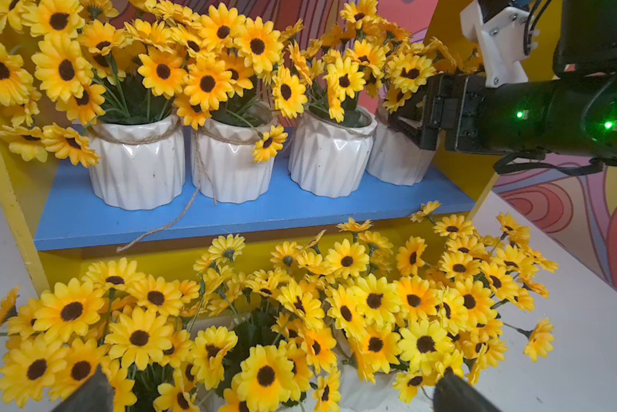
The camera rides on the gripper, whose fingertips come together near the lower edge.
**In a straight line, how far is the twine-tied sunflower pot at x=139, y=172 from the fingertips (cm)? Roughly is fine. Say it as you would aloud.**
twenty-four centimetres

